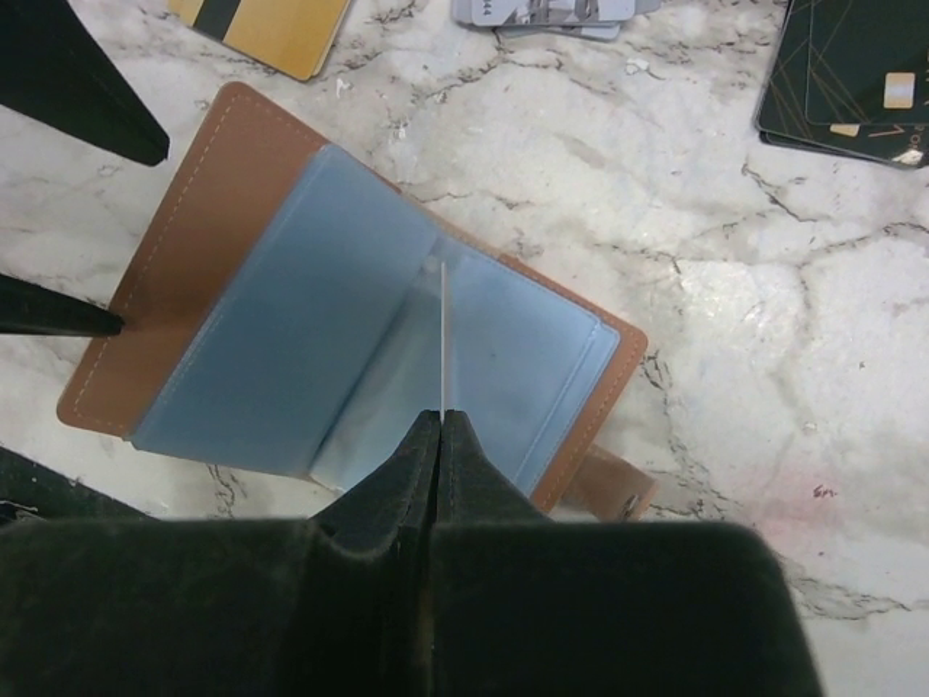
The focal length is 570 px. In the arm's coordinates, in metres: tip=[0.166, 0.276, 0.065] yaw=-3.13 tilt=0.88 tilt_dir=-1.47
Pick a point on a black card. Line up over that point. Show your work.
Black card: at (868, 44)
Going straight down, the gripper lands at: (468, 408)
Error right in the picture ≈ 0.131 m
Error up in the picture ≈ 0.116 m
Picture right, in the arm's axes = (cos(yaw), sin(yaw)) = (cos(-3.13), sin(-3.13)) = (-1.000, -0.012)
Picture up, in the arm's axes = (-sin(yaw), cos(yaw)) = (0.012, -1.000)
Move = error right · picture right + error up · picture up = 0.131 · (-1.000, -0.012) + 0.116 · (0.012, -1.000) = (-0.130, -0.118) m
New position = tip + move = (0.166, 0.276) + (-0.130, -0.118) = (0.036, 0.158) m
Length of the move = √((-0.130)² + (-0.118)²) = 0.176 m
Lined up before moving (within 0.02 m)? 0.176 ≥ 0.02, so no
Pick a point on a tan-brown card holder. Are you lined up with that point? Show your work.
Tan-brown card holder: at (250, 153)
Going straight down, the gripper lands at: (468, 408)
Error right in the picture ≈ -0.048 m
Error up in the picture ≈ 0.072 m
Picture right, in the arm's axes = (cos(yaw), sin(yaw)) = (cos(-3.13), sin(-3.13)) = (-1.000, -0.012)
Picture up, in the arm's axes = (-sin(yaw), cos(yaw)) = (0.012, -1.000)
Move = error right · picture right + error up · picture up = -0.048 · (-1.000, -0.012) + 0.072 · (0.012, -1.000) = (0.049, -0.071) m
New position = tip + move = (0.166, 0.276) + (0.049, -0.071) = (0.215, 0.205) m
Length of the move = √(0.049² + (-0.071)²) = 0.086 m
Lined up (within 0.02 m)? 0.086 ≥ 0.02, so no
